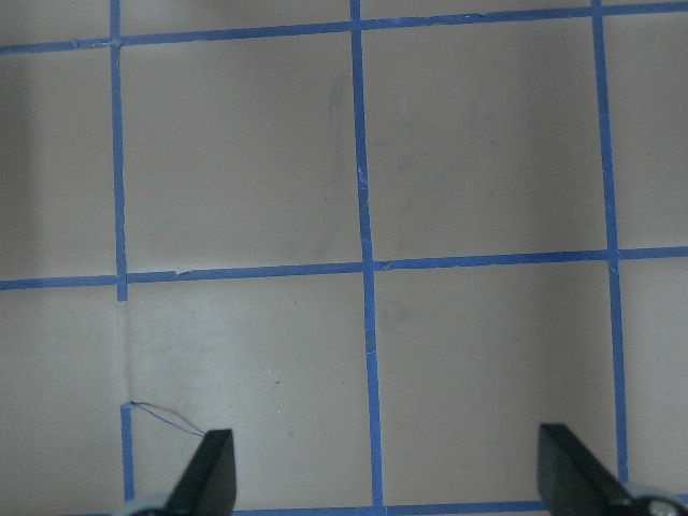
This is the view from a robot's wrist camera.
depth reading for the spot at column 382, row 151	49 centimetres
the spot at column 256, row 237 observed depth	50 centimetres
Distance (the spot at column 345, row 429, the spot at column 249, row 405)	10 centimetres
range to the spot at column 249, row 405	49 centimetres
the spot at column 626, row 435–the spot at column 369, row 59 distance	44 centimetres
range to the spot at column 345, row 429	49 centimetres
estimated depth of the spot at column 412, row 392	49 centimetres
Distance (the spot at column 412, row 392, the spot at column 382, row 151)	24 centimetres
